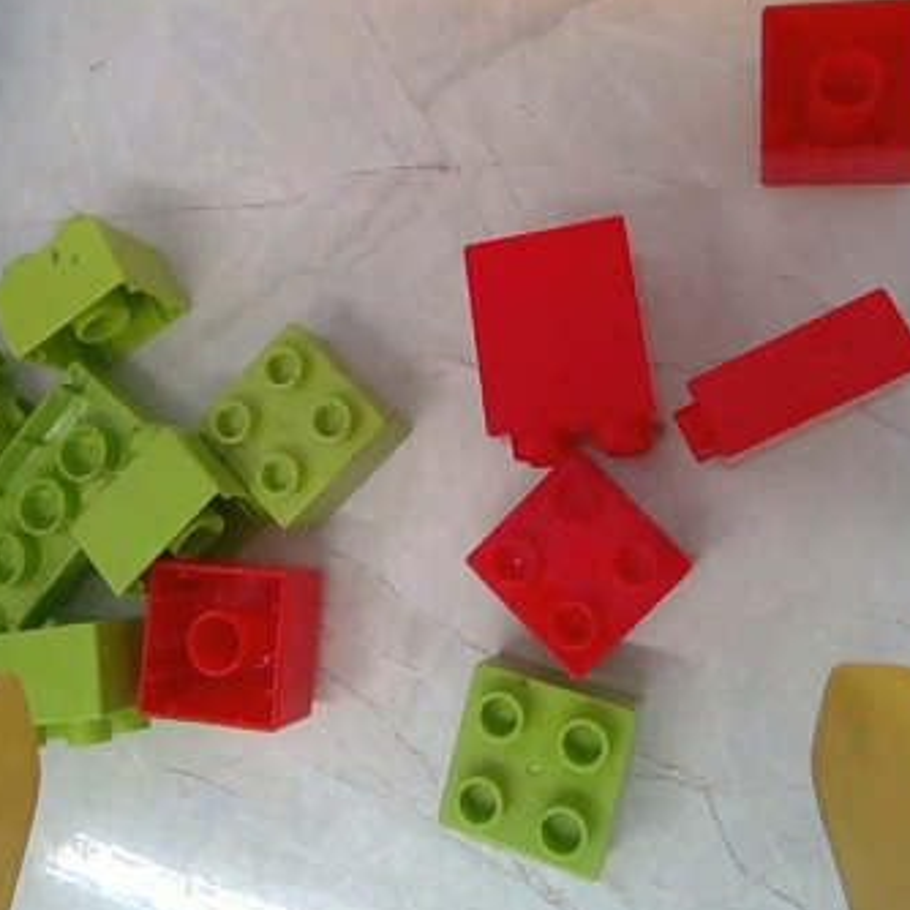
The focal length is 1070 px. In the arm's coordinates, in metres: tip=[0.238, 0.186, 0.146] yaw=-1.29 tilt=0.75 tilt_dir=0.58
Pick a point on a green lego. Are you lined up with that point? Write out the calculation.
Green lego: at (540, 756)
Going straight down, the gripper lands at: (586, 654)
Gap right in the image: about -0.010 m
Gap up in the image: about -0.019 m
Image right, in the arm's axes = (cos(yaw), sin(yaw)) = (cos(-1.29), sin(-1.29)) = (0.277, -0.961)
Image up, in the arm's axes = (-sin(yaw), cos(yaw)) = (0.961, 0.277)
Move = gap right * image right + gap up * image up = -0.010 * (0.277, -0.961) + (-0.019) * (0.961, 0.277) = (-0.021, 0.004) m
New position = tip + move = (0.238, 0.186) + (-0.021, 0.004) = (0.217, 0.190) m
Length of the move = sqrt((-0.021)^2 + 0.004^2) = 0.021 m
Lined up (within 0.02 m)? 0.021 >= 0.02, so no
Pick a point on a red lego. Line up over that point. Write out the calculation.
Red lego: at (862, 347)
Going straight down, the gripper lands at: (586, 654)
Gap right in the image: about 0.054 m
Gap up in the image: about 0.052 m
Image right, in the arm's axes = (cos(yaw), sin(yaw)) = (cos(-1.29), sin(-1.29)) = (0.277, -0.961)
Image up, in the arm's axes = (-sin(yaw), cos(yaw)) = (0.961, 0.277)
Move = gap right * image right + gap up * image up = 0.054 * (0.277, -0.961) + 0.052 * (0.961, 0.277) = (0.065, -0.037) m
New position = tip + move = (0.238, 0.186) + (0.065, -0.037) = (0.303, 0.149) m
Length of the move = sqrt(0.065^2 + (-0.037)^2) = 0.075 m
Lined up before moving (within 0.02 m)? 0.075 >= 0.02, so no
